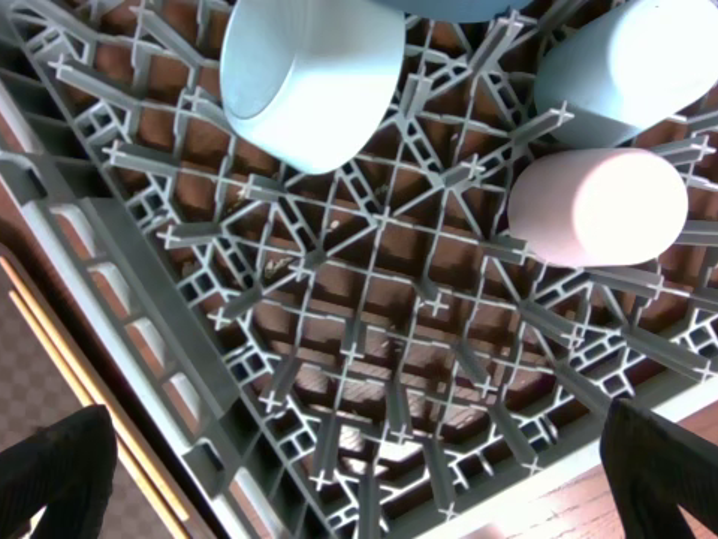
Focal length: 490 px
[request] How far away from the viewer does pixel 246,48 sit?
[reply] About 262 mm
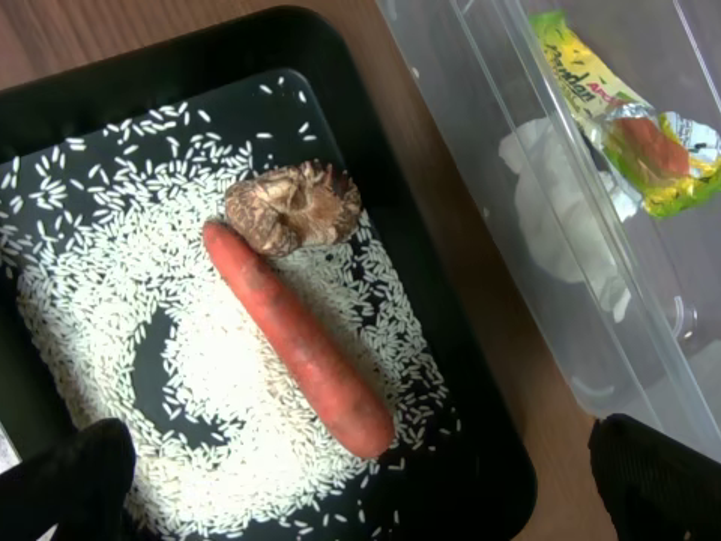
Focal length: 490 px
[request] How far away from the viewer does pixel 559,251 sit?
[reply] About 229 mm
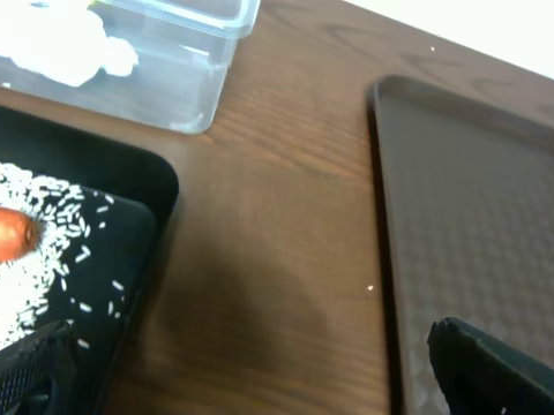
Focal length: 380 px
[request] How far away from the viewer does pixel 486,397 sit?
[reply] About 80 mm
